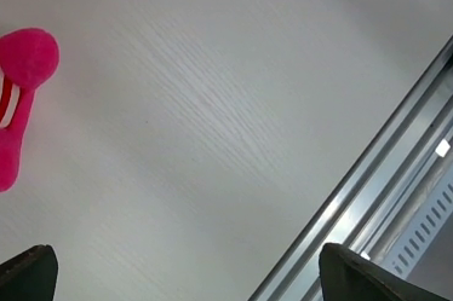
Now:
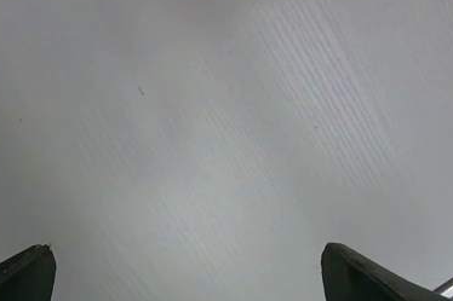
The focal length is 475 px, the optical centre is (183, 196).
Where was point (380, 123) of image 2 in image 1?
[202, 104]
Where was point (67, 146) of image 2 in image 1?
out of view
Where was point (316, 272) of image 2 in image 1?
[189, 249]
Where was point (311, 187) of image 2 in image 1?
[160, 175]
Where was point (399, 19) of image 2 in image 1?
[188, 13]
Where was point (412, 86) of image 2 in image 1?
[218, 65]
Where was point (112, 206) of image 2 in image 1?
out of view
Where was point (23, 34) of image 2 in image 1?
out of view
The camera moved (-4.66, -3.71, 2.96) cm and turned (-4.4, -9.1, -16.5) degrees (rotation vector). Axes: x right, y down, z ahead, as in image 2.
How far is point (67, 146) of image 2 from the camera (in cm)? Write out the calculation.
In image 1: out of view, so can't triangulate
Estimated depth ≈ 33.3 cm
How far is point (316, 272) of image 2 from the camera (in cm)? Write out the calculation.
In image 1: (189, 249)
Lens distortion: small
Without the rotation = (189, 249) rotated by (4.4, 9.1, 16.5) degrees = (254, 224)
Disparity in x = 254 - 316 = -62 px
Pixels from centre = 254 - 183 = 71 px
Depth = (focal length * move right - pixels from centre * move ahead) / disparity = (475 * (-4.66) - 71 * 2.96) / (-62) = (-2213.5 - 210.16) / (-62) = -2423.66 / (-62) = 39.1 cm
